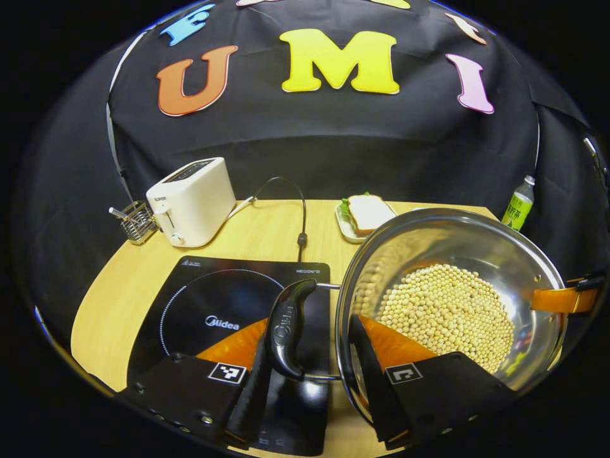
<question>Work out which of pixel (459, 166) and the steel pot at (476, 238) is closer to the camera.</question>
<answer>The steel pot at (476, 238)</answer>
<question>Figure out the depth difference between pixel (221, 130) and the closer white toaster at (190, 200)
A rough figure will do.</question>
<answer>About 16 centimetres</answer>
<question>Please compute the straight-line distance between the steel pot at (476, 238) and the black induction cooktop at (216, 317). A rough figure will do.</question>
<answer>About 33 centimetres</answer>
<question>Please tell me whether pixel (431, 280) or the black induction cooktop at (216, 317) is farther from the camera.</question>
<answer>The black induction cooktop at (216, 317)</answer>
